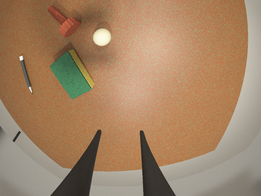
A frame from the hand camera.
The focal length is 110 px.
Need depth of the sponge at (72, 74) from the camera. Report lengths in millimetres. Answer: It's roughly 242 mm from the lens.
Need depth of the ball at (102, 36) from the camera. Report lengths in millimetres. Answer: It's roughly 193 mm from the lens.
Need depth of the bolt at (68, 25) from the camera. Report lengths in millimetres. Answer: It's roughly 168 mm from the lens.
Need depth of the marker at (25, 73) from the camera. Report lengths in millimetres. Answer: It's roughly 250 mm from the lens.
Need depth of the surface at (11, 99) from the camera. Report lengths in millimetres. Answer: It's roughly 321 mm from the lens.
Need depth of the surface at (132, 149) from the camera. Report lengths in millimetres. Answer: It's roughly 463 mm from the lens.
